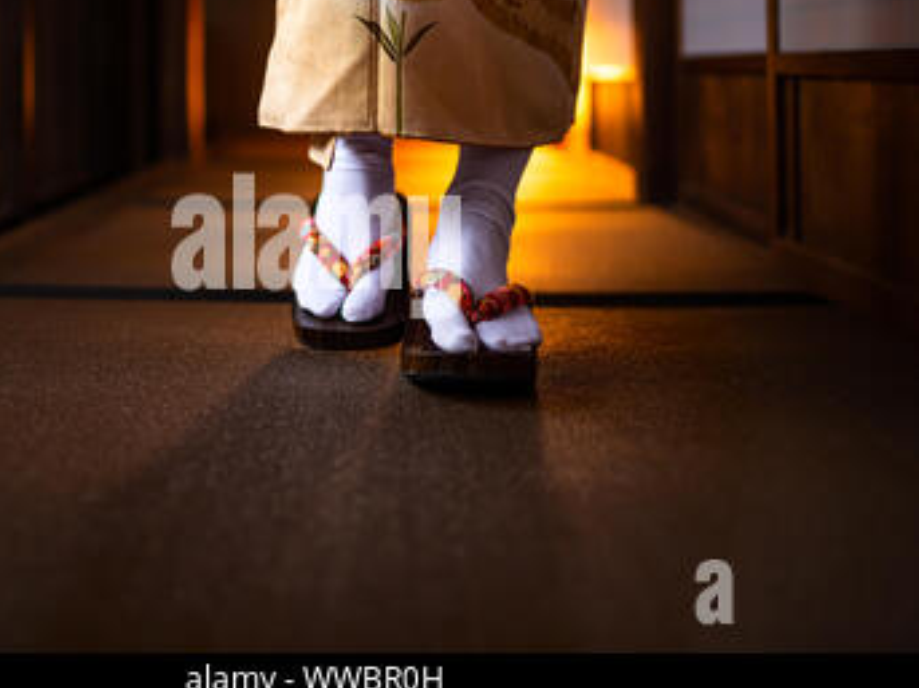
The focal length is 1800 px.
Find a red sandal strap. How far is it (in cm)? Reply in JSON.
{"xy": [467, 295], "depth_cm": 157.3}
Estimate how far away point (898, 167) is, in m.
1.812
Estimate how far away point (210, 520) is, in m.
1.291
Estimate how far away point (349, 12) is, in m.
1.530
